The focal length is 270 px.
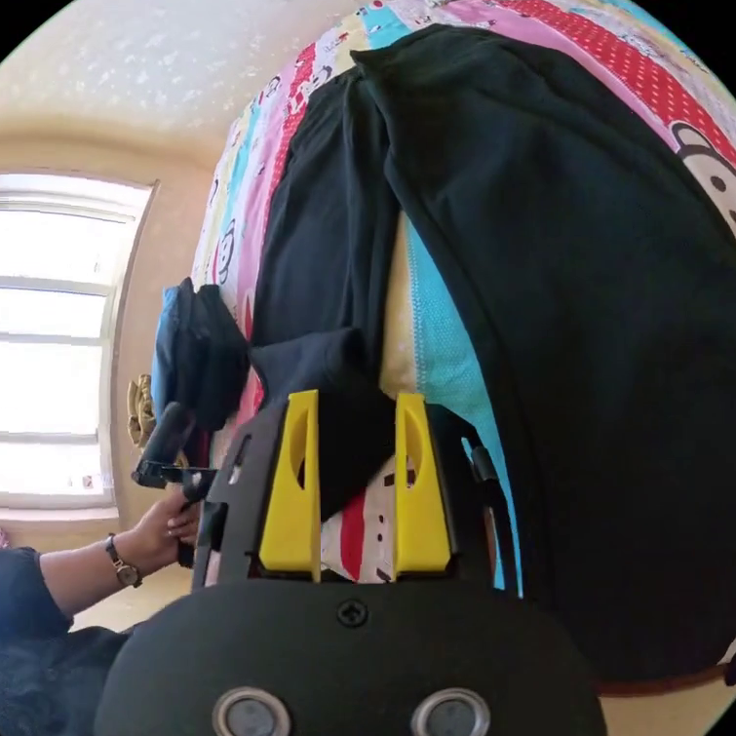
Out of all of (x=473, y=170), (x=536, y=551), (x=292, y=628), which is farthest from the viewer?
(x=473, y=170)

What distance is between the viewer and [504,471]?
0.553 feet

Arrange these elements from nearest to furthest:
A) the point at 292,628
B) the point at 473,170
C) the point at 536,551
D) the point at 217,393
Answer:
the point at 292,628 < the point at 536,551 < the point at 473,170 < the point at 217,393

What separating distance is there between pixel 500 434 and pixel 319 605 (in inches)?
6.80

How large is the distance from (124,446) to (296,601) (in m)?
1.469

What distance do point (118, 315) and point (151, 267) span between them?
303 millimetres

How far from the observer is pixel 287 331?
37.5 centimetres

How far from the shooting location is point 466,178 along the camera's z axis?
0.687 ft

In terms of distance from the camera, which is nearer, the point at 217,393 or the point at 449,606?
the point at 449,606

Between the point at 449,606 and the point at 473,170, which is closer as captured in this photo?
the point at 449,606

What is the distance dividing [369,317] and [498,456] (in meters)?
0.164

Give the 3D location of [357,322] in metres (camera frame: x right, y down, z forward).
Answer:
(-0.010, -0.045, 0.268)

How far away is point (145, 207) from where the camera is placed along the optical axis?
107.7 cm

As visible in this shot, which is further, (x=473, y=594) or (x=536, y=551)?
(x=536, y=551)

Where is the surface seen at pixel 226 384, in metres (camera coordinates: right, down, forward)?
(-0.263, 0.026, 0.467)

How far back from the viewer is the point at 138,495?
928mm

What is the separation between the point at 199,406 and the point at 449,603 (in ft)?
1.777

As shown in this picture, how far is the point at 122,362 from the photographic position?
0.980 meters

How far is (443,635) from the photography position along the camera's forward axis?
0.114ft

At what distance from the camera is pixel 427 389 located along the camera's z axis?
21.9 cm

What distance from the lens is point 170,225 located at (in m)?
1.168

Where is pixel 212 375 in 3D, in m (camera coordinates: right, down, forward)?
(-0.287, 0.009, 0.454)

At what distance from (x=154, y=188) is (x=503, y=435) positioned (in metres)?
1.952
